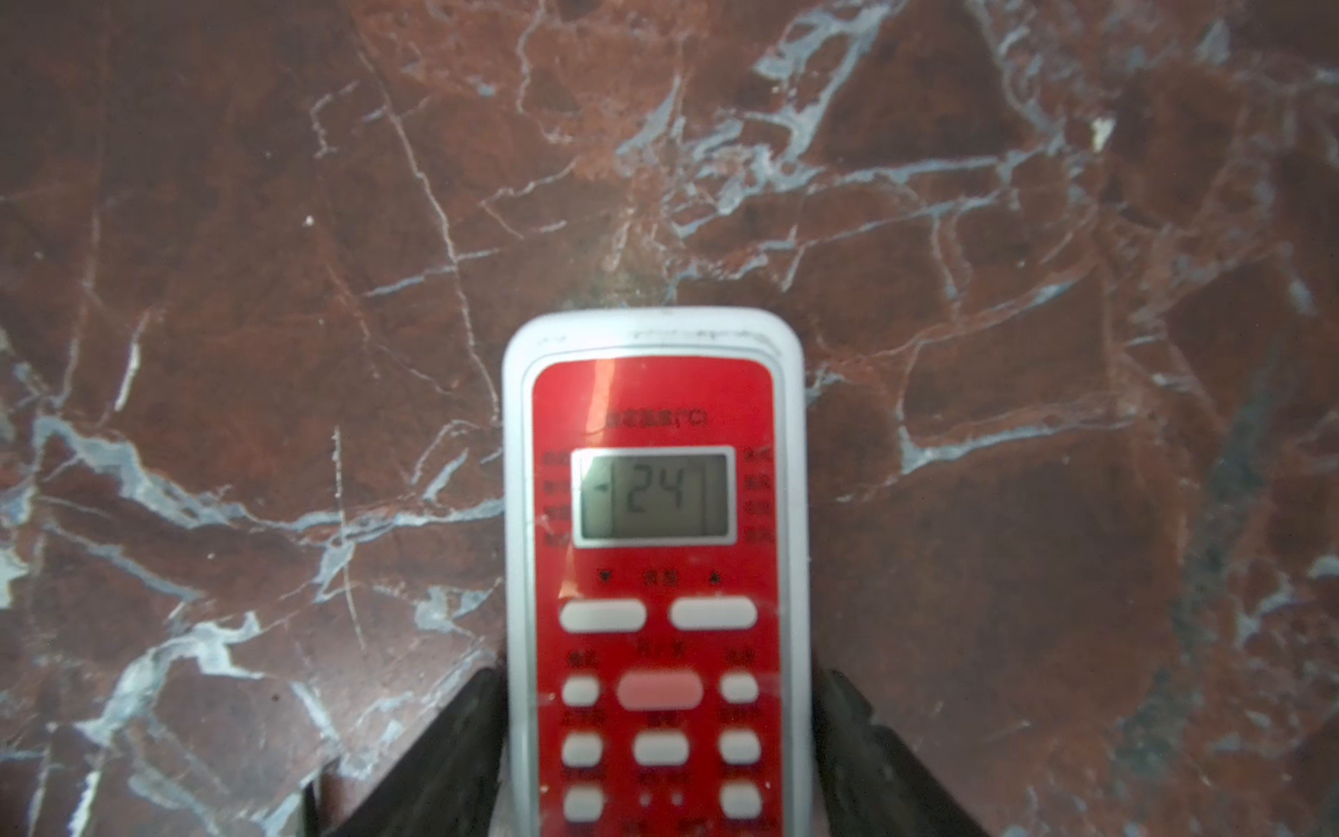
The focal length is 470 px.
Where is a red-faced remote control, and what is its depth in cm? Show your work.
Pixel: (657, 507)
Edges: (507, 576), (807, 571)
Apparent span = sqrt((807 - 507)**2 + (576 - 571)**2) = 300 px
Actual span ~ 5.3 cm
Depth = focal length * actual span / apparent span = 470 * 5.3 / 300 = 8.3 cm
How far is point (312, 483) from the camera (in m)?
0.098
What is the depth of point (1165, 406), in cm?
9.8
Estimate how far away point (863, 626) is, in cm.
9.8
